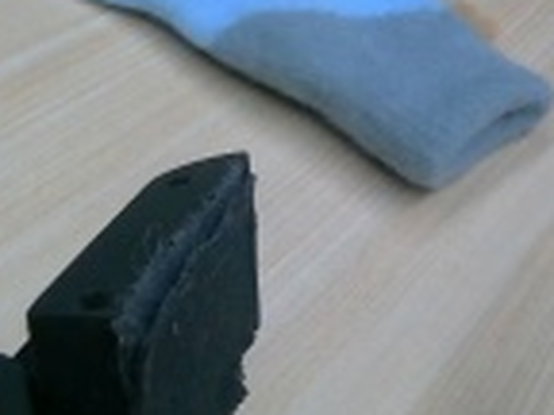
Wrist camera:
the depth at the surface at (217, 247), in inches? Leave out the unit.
3.4
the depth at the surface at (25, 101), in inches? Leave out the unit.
7.9
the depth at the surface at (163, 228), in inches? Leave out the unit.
3.2
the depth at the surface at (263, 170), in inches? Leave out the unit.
7.7
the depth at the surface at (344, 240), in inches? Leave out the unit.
7.3
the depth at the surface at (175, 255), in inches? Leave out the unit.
3.1
